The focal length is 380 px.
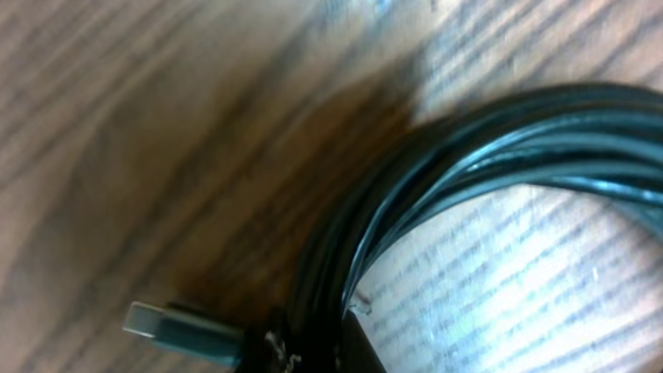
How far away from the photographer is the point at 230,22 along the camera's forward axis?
8.1 centimetres

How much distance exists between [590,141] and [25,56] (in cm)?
12.7

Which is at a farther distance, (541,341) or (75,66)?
(541,341)

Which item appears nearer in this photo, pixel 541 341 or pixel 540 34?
pixel 540 34

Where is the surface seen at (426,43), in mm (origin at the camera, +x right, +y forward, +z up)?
(21, 83, 31)

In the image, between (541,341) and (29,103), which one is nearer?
(29,103)

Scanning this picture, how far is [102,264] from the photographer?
96mm

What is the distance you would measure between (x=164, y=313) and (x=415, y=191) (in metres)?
0.07

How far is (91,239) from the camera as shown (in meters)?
0.09

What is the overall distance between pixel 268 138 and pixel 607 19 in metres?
0.08

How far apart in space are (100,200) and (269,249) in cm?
4.3

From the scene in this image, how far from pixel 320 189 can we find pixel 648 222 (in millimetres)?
83

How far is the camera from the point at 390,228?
8.8 centimetres

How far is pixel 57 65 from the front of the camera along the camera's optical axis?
8.2 cm

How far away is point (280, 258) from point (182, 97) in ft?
0.15

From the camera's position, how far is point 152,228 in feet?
0.31

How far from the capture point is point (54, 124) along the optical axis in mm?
86

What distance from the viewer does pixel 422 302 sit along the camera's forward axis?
0.10 metres

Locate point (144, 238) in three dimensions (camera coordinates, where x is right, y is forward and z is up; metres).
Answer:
(-0.048, 0.094, -0.013)

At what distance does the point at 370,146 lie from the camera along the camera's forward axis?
0.09 m

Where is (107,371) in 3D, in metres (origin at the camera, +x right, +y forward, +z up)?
(-0.065, 0.106, -0.054)
